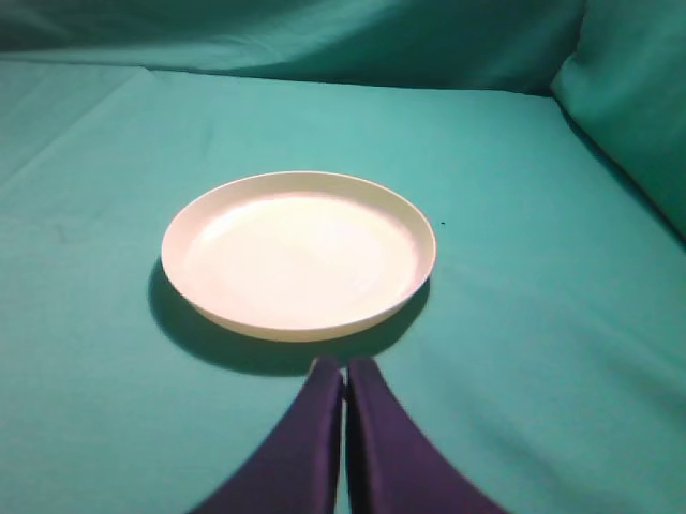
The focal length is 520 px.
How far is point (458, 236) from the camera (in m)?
0.401
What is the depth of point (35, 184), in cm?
43.7
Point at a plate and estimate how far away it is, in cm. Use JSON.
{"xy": [298, 252], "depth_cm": 37.3}
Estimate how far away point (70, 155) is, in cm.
48.0
